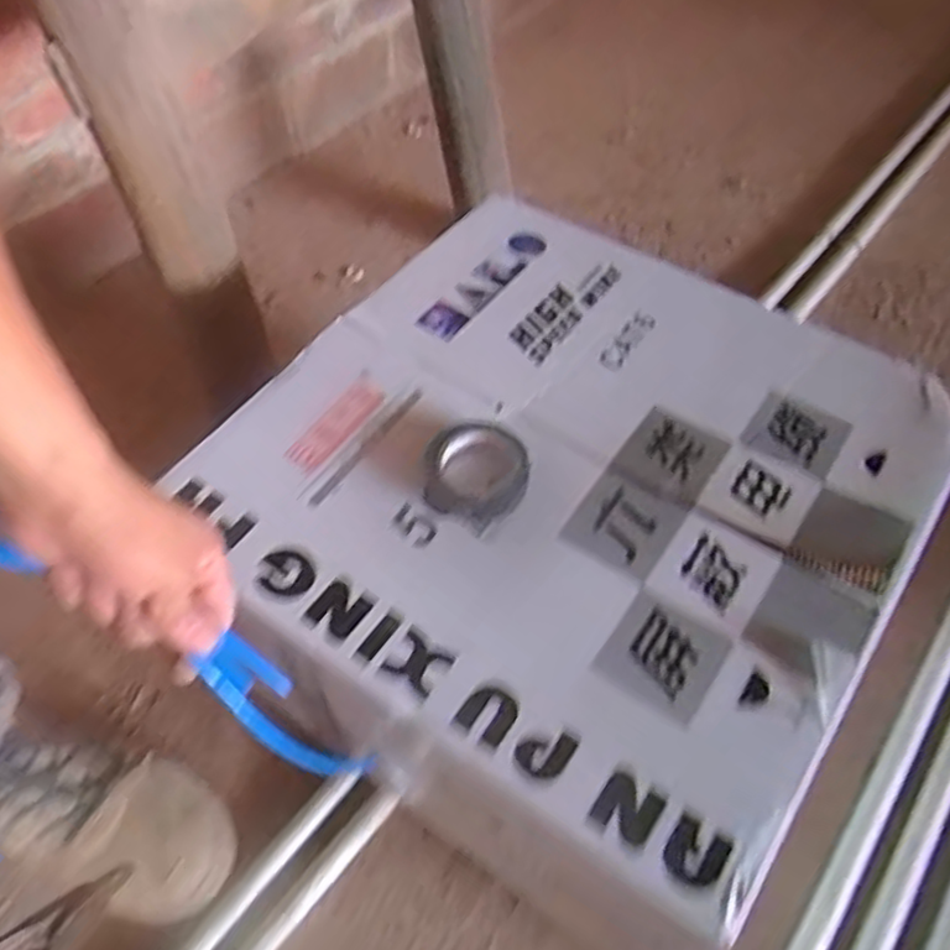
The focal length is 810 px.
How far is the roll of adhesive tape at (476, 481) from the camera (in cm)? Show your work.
Edge pixels: (426, 474), (529, 474)
Actual span ≈ 6.8 cm
Span in the image = 529 - 426 = 103 px
Depth = focal length × actual span / span in the image = 810 × 6.8 / 103 = 53.5 cm
